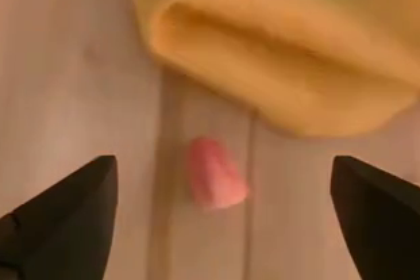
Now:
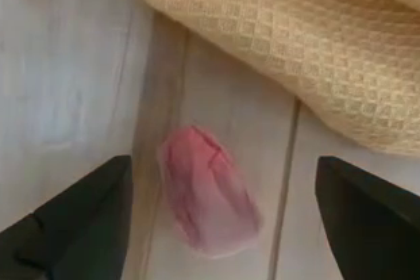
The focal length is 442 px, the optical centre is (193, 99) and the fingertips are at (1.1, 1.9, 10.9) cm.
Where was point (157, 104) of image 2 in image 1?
[172, 120]
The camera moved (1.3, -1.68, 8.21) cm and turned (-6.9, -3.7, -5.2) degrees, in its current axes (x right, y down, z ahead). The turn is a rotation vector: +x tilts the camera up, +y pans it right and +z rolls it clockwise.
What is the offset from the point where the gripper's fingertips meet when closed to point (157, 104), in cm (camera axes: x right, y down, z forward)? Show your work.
Same point in image 1: (172, 120)
Lens distortion: small
Without the rotation = (172, 120) rotated by (6.9, 3.7, 5.2) degrees = (201, 66)
Shift in x = 201 - 157 = 44 px
Pixels from centre = 201 - 193 = 8 px
Depth = (focal length * move right - pixels from centre * move ahead) / shift = (442 * 1.3 - 8 * 8.21) / 44 = (574.6 - 65.68) / 44 = 508.92 / 44 = 11.6 cm
Right of the camera = (x - centre x) * depth / focal length = (157 - 193) * 11.6 / 442 = -0.9 cm
Down from the camera = (y - centre y) * depth / focal length = (104 - 99) * 11.6 / 442 = 0.1 cm
From the fingertips = (right, down, depth) - fingertips = (-0.9, 0.1, 11.6) - (1.1, 1.9, 10.9) = (-2.0, -1.8, 0.7) cm
Would the fingertips close on that exact spot? maybe
